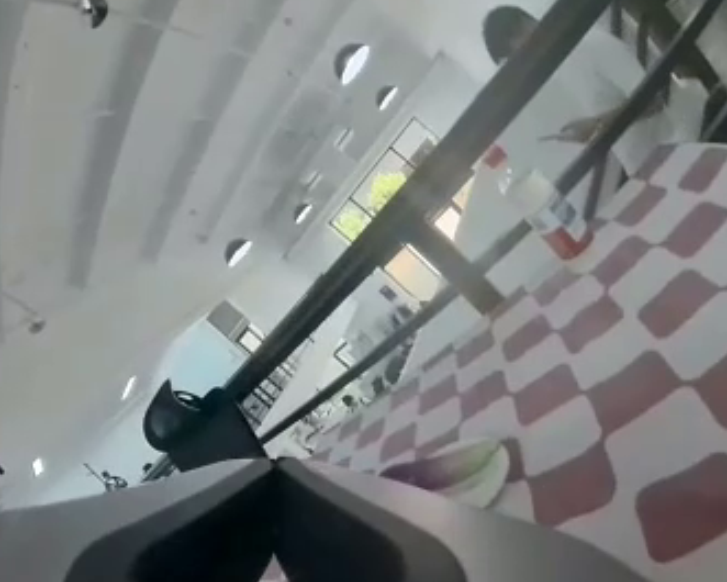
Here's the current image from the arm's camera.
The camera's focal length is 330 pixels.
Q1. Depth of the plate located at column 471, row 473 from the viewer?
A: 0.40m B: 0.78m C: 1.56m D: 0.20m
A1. A

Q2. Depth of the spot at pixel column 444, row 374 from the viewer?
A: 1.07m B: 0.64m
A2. B

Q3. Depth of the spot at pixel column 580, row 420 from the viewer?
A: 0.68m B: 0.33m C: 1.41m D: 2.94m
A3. B

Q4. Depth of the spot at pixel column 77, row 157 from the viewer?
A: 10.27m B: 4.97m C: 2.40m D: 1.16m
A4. C

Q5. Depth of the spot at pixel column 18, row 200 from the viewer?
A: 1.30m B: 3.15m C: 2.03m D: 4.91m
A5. C

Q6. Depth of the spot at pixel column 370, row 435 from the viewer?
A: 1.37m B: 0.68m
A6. B

